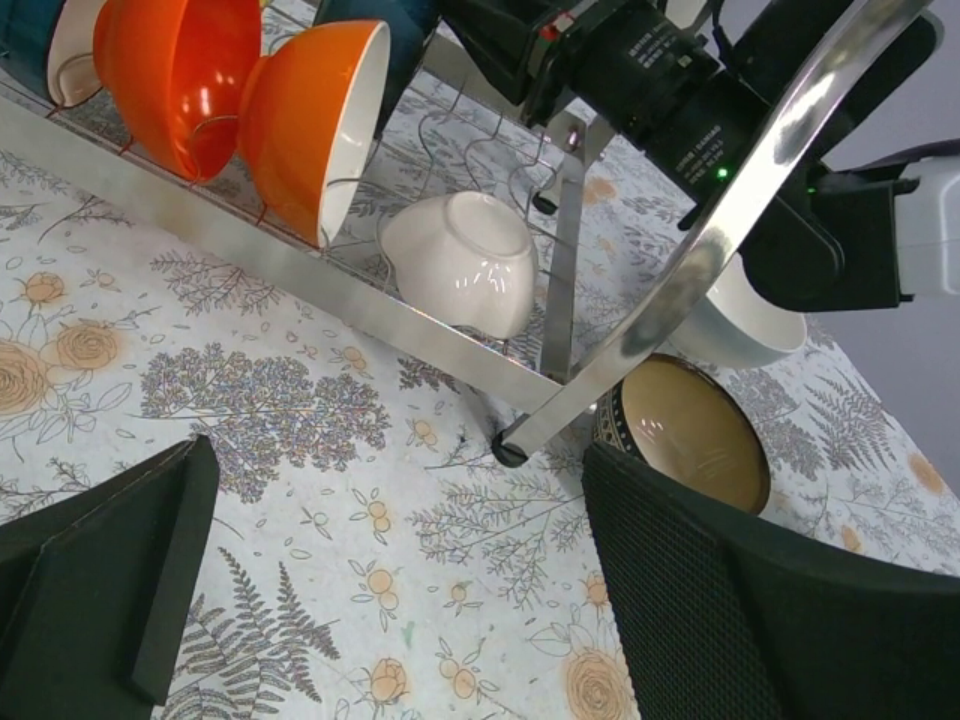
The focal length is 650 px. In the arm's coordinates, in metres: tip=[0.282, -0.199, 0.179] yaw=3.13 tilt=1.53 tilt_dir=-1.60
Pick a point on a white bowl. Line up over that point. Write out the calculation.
White bowl: pixel (455, 240)
Where the gripper would land: (233, 632)
Gap right in the image ≈ 0.066 m
Gap up in the image ≈ 0.181 m
Image right, in the arm's axes = (cos(yaw), sin(yaw)) = (cos(3.13), sin(3.13)) = (-1.000, 0.012)
Image up, in the arm's axes = (-sin(yaw), cos(yaw)) = (-0.012, -1.000)
Move = gap right × image right + gap up × image up = 0.066 × (-1.000, 0.012) + 0.181 × (-0.012, -1.000) = (-0.068, -0.180) m
Target = tip + move = (0.282, -0.199) + (-0.068, -0.180) = (0.214, -0.379) m
Distance to move = √((-0.068)² + (-0.180)²) = 0.192 m
Already lined up (within 0.02 m)? 0.192 ≥ 0.02, so no
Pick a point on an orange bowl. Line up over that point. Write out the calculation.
Orange bowl: pixel (314, 86)
Where the gripper would land: (233, 632)
Gap right in the image ≈ -0.026 m (measured parallel to the ground, though from here the point appears right of the landing spot)
Gap up in the image ≈ 0.196 m
Image right, in the arm's axes = (cos(yaw), sin(yaw)) = (cos(3.13), sin(3.13)) = (-1.000, 0.012)
Image up, in the arm's axes = (-sin(yaw), cos(yaw)) = (-0.012, -1.000)
Move = gap right × image right + gap up × image up = -0.026 × (-1.000, 0.012) + 0.196 × (-0.012, -1.000) = (0.024, -0.196) m
Target = tip + move = (0.282, -0.199) + (0.024, -0.196) = (0.306, -0.395) m
Distance to move = √(0.024² + (-0.196)²) = 0.197 m
Already lined up (within 0.02 m)? 0.197 ≥ 0.02, so no
